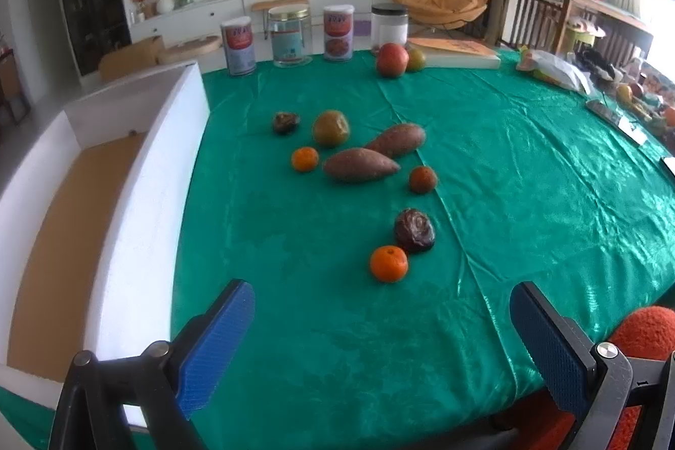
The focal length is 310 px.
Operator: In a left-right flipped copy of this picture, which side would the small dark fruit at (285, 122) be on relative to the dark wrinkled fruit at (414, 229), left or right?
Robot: right
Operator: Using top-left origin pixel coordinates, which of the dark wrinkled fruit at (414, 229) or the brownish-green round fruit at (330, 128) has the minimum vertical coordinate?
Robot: the brownish-green round fruit
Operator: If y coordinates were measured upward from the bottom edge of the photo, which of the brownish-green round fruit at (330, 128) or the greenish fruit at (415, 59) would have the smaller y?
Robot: the brownish-green round fruit
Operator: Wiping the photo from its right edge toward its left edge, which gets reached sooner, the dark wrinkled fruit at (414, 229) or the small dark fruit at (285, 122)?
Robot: the dark wrinkled fruit
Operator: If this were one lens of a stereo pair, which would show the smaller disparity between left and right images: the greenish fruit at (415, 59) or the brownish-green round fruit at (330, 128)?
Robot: the greenish fruit
